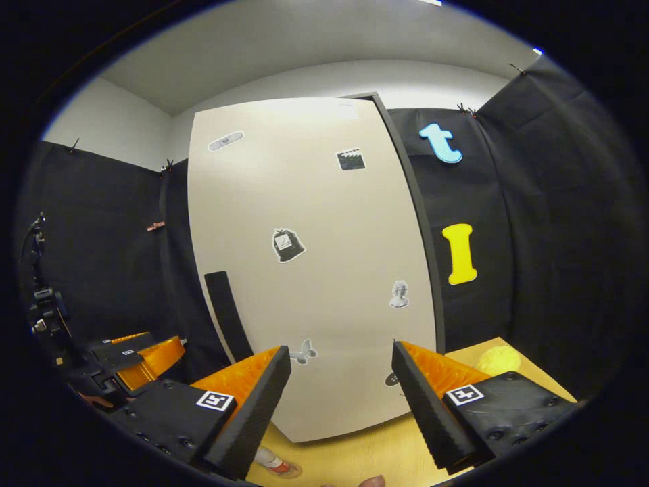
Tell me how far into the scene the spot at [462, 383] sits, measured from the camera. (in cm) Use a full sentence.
The camera sees the spot at [462, 383] at a depth of 7 cm.

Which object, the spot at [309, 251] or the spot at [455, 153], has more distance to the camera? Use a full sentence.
In this photo, of the spot at [309, 251] and the spot at [455, 153], the more distant one is the spot at [455, 153].

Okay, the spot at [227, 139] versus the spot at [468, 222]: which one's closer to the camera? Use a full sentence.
In the depth comparison of the spot at [227, 139] and the spot at [468, 222], the closer one is the spot at [227, 139].

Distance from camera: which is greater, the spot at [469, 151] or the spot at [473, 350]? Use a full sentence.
Given the spot at [469, 151] and the spot at [473, 350], the farther one from the lens is the spot at [469, 151].

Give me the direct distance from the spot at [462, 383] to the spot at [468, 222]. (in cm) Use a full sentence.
A string stretched from the spot at [462, 383] to the spot at [468, 222] would measure 86 cm.

